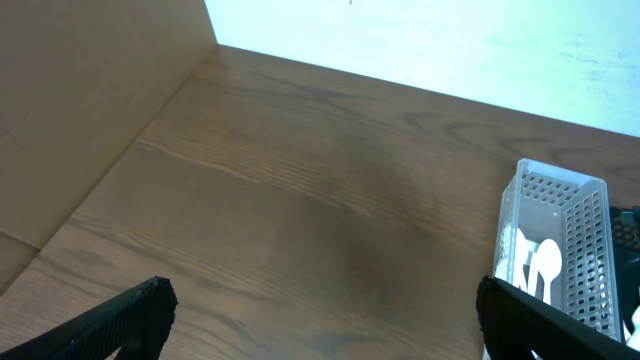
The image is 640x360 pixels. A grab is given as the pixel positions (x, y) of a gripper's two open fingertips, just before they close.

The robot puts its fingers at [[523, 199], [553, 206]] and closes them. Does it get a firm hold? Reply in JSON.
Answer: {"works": false, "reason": "misses"}

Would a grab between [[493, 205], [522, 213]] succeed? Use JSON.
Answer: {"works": true}

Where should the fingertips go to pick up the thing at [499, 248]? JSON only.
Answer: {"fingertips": [[494, 214], [520, 220]]}

